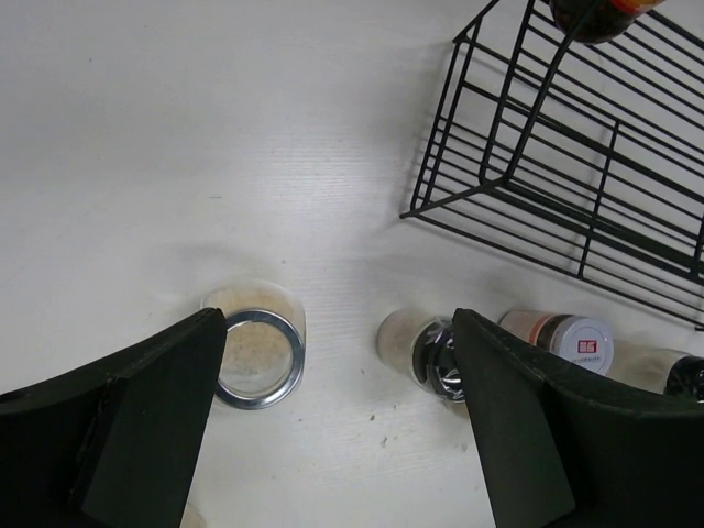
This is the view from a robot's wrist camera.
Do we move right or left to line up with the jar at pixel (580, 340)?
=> My answer: right.
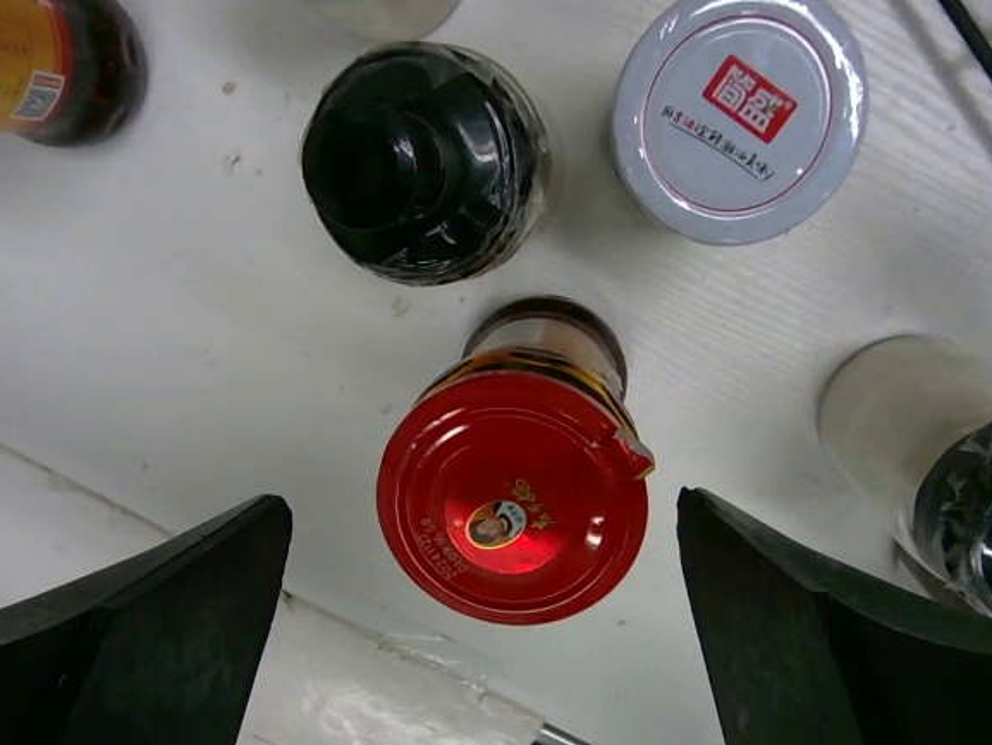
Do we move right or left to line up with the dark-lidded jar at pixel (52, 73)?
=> My answer: left.
